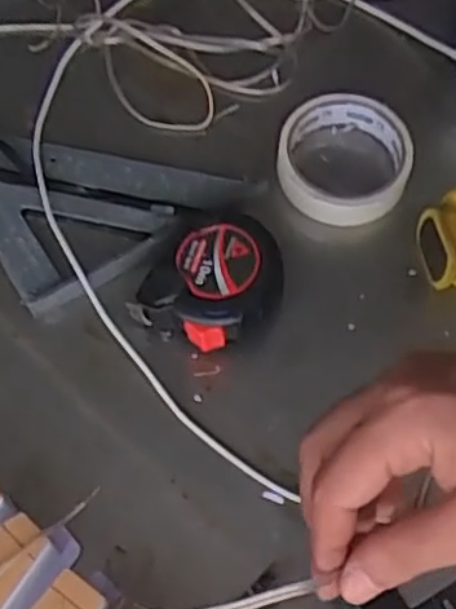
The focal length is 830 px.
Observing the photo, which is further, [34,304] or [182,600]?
[34,304]

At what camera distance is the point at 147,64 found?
2.094 feet

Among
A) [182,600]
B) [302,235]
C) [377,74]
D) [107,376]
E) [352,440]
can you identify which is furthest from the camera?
[377,74]

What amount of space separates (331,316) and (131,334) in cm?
13.1

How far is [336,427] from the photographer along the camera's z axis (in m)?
0.305

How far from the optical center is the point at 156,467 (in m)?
0.493

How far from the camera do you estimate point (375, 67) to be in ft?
2.121

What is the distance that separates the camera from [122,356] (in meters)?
0.524

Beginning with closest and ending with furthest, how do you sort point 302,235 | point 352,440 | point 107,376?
point 352,440 < point 107,376 < point 302,235

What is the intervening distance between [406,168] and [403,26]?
0.483 ft

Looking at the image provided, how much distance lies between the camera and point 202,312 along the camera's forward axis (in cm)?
50.3

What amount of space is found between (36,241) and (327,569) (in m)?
0.345

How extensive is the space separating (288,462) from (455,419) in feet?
0.794

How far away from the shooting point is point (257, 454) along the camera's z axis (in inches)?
19.70

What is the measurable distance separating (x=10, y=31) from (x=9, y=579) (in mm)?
429

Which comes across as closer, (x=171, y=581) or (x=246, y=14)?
(x=171, y=581)

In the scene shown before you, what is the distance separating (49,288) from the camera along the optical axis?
1.780ft

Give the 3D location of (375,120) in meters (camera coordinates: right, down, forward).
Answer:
(0.104, -0.128, 0.600)

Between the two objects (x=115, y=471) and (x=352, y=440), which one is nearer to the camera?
(x=352, y=440)

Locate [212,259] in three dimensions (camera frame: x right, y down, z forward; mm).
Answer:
(-10, -27, 518)

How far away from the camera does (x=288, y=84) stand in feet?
2.068

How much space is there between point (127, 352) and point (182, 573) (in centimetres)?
14.3

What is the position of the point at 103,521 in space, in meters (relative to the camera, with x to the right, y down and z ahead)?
(-0.073, 0.128, 0.477)
